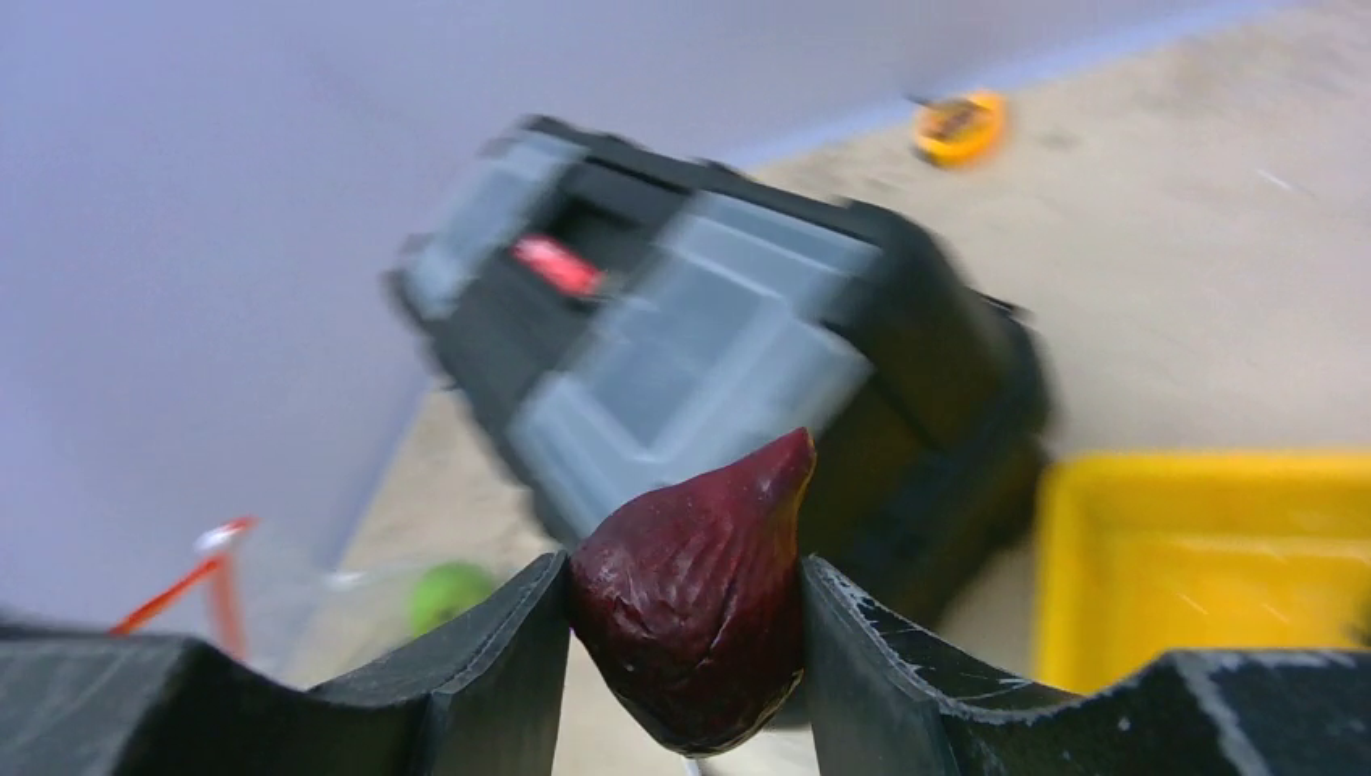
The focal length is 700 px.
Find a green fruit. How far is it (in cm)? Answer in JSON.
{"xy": [455, 586], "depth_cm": 54.4}
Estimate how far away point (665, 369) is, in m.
0.269
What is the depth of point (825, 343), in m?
0.230
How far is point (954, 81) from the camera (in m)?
0.569
